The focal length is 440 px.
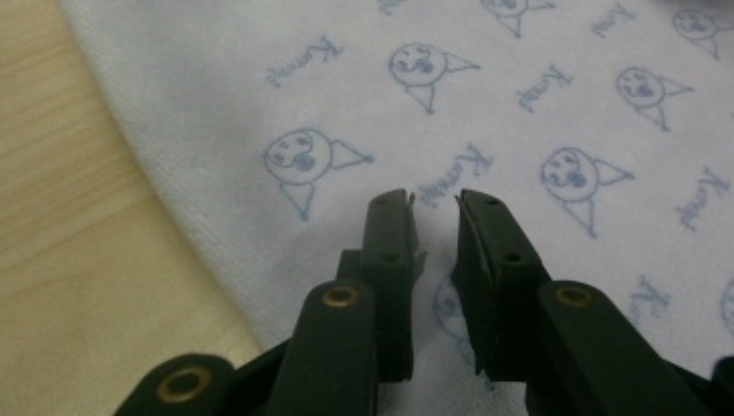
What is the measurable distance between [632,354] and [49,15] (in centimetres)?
18.5

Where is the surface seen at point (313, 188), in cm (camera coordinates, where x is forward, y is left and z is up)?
(10.2, 1.2, 0.4)

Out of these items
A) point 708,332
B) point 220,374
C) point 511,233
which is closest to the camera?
point 220,374

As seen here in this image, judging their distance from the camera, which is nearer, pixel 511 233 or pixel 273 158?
pixel 511 233

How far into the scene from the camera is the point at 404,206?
0.299 ft

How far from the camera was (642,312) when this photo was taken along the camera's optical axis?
102 mm

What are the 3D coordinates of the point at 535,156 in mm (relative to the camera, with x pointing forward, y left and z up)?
(126, -50, 15)

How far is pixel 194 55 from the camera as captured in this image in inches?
4.83

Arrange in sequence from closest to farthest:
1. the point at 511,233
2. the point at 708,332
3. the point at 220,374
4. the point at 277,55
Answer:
1. the point at 220,374
2. the point at 511,233
3. the point at 708,332
4. the point at 277,55

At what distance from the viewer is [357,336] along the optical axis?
0.203 feet

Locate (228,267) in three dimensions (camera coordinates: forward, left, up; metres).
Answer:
(0.091, 0.028, -0.012)

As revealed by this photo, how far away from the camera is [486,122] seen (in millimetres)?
131

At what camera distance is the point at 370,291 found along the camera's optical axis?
0.230ft

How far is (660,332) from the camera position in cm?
9.9

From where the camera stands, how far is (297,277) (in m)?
0.093

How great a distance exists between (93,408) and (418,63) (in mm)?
125

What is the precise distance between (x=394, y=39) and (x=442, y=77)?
0.075ft

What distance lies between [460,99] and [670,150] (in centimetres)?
7.6

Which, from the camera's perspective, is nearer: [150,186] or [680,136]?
[150,186]

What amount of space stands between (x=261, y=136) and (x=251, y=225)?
2.5 cm

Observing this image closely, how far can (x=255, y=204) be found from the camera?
9.9 centimetres

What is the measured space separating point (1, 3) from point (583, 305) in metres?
0.191
